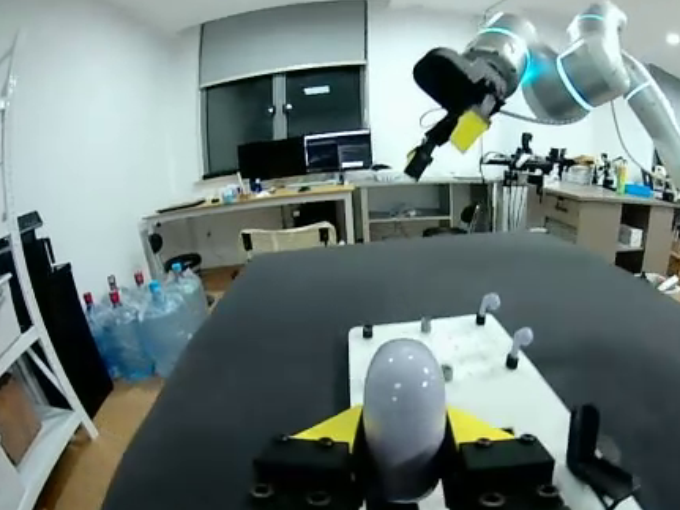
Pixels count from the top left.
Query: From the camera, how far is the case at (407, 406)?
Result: ~0.3 feet
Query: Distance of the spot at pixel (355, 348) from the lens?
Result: ~1.0 feet
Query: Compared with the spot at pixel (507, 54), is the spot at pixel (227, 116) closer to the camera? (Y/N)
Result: N
